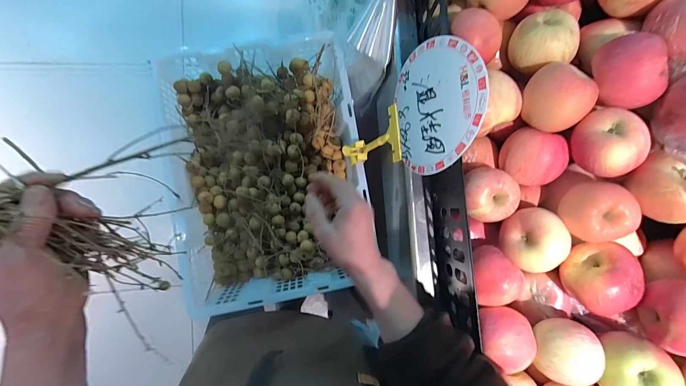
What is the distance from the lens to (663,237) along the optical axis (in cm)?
38.1

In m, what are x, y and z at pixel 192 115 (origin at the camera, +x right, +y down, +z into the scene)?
(-0.304, -0.157, 0.655)

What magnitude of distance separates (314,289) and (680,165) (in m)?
0.51

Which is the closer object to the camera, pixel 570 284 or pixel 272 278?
pixel 570 284

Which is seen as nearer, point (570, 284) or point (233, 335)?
point (570, 284)

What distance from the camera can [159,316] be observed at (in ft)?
1.94

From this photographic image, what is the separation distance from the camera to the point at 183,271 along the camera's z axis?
577 millimetres

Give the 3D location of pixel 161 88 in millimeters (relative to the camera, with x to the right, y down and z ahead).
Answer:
(-338, -193, 603)

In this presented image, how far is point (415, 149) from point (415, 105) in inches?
2.34

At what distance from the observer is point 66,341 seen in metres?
0.27

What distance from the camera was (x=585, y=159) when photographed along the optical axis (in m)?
0.36

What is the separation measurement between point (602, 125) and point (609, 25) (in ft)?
0.48

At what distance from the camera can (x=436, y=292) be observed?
1.595 ft

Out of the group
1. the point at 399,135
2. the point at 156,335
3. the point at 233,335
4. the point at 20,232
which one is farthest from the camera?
the point at 233,335

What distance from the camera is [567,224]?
38.3 cm

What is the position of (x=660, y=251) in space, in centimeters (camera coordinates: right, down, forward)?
(37.5, 7.0, 38.3)

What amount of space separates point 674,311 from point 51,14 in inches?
79.11

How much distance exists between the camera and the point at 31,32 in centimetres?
128.9

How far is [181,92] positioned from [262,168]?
224 millimetres

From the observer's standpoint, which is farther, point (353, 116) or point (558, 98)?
point (353, 116)

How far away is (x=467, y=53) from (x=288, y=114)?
1.131ft

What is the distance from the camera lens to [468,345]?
35.3 centimetres

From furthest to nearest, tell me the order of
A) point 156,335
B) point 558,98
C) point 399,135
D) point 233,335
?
point 233,335 → point 156,335 → point 399,135 → point 558,98
